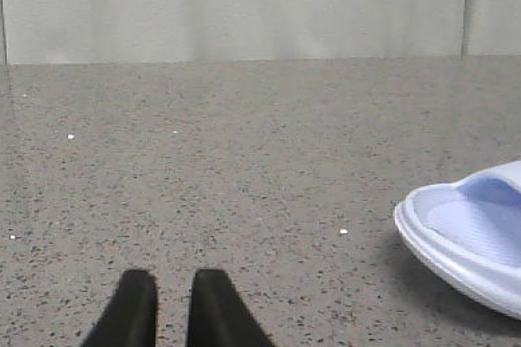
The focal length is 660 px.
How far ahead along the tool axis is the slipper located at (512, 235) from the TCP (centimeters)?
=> ~14.3 centimeters.
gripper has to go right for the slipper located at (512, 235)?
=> Yep.
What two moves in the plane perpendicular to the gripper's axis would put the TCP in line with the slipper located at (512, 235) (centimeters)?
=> Right by 14.2 centimeters, then down by 6.6 centimeters.
